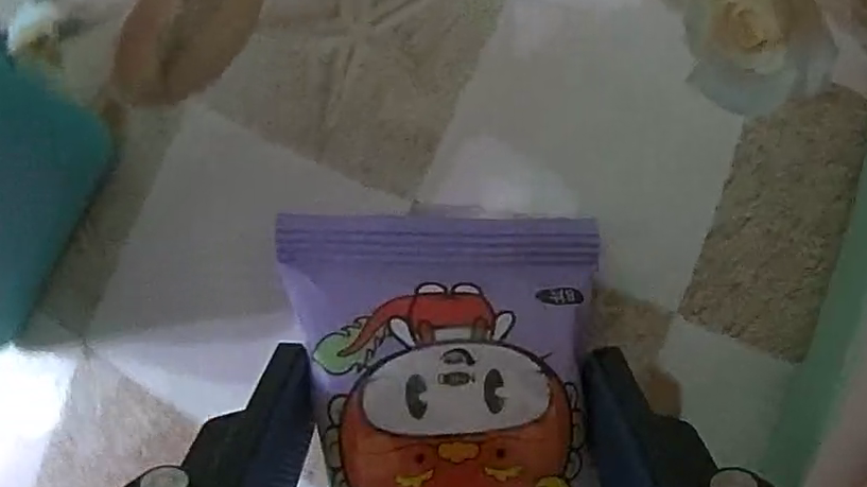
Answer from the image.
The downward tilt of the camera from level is 79 deg.
